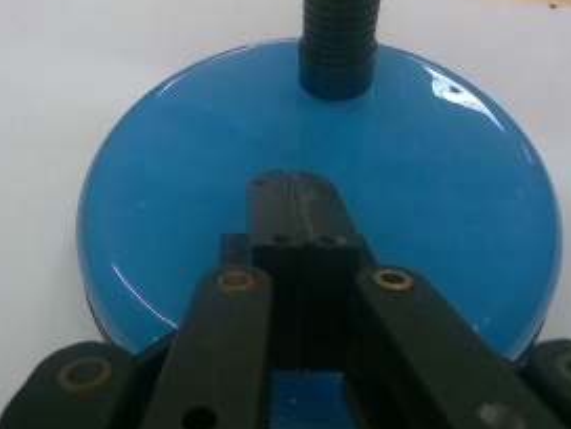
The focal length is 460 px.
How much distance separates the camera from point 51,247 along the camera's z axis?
0.477 feet

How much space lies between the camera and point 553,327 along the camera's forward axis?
0.133 metres

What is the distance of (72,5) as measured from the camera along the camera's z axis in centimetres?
23.1

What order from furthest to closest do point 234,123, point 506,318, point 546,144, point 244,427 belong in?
point 546,144 > point 234,123 > point 506,318 > point 244,427

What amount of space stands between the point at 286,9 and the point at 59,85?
112mm

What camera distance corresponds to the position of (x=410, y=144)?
14.0 cm

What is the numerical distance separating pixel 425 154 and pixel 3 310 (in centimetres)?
13.5

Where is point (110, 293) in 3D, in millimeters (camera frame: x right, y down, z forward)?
(-45, 20, 115)

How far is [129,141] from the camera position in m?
0.140

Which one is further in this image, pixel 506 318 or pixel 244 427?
pixel 506 318

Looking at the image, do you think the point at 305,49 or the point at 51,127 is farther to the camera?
the point at 51,127

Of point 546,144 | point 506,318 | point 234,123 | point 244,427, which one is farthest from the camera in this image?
point 546,144

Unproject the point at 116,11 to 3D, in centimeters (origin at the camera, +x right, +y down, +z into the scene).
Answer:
(-8.6, -10.3, 22.6)

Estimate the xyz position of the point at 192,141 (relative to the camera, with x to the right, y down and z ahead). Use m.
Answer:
(-0.029, -0.022, 0.139)

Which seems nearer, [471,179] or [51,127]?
[471,179]

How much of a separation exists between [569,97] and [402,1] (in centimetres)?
9.1

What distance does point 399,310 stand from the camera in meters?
0.068

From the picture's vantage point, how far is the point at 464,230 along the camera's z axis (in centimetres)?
12.3

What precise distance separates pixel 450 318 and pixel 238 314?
3.0 centimetres

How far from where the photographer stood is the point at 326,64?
143mm

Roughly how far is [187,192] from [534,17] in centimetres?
19.0

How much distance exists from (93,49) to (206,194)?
0.127 metres

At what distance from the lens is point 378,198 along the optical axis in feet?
0.419
